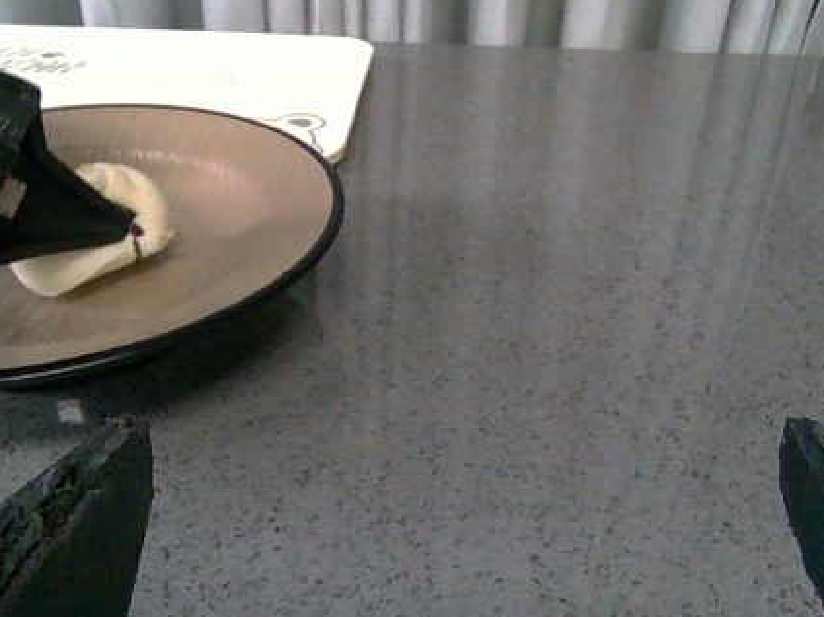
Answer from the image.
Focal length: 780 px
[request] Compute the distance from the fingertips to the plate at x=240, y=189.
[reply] 0.272 meters.
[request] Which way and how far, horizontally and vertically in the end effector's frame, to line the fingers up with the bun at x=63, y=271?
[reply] 0.135 meters to the left; 0.083 meters down.
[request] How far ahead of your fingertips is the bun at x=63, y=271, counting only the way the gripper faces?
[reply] 0.184 meters.
